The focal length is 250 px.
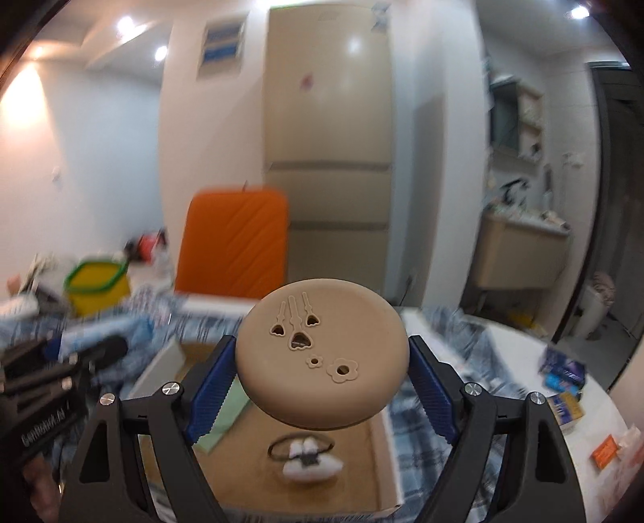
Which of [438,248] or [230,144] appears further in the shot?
[230,144]

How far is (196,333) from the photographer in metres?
0.331

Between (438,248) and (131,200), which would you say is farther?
(131,200)

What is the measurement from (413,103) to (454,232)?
2.797 ft

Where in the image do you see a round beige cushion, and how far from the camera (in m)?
(322, 359), 0.098 m

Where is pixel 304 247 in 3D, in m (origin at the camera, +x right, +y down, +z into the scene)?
(-0.076, -0.102, 1.038)

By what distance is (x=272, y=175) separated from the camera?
0.918 metres

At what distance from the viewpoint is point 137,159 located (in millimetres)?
2173

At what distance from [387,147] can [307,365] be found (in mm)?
960

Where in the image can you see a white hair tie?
[308,459]

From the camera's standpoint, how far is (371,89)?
75.9 cm

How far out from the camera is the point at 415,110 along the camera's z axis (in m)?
1.179

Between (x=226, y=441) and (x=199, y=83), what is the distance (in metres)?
1.832

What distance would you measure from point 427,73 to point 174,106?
5.236 feet

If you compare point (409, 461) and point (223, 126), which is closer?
point (409, 461)

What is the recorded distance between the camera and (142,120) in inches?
79.82

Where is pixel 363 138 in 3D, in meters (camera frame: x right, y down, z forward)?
(0.160, -0.514, 0.847)

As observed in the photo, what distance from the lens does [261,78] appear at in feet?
3.714

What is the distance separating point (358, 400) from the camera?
0.270 feet
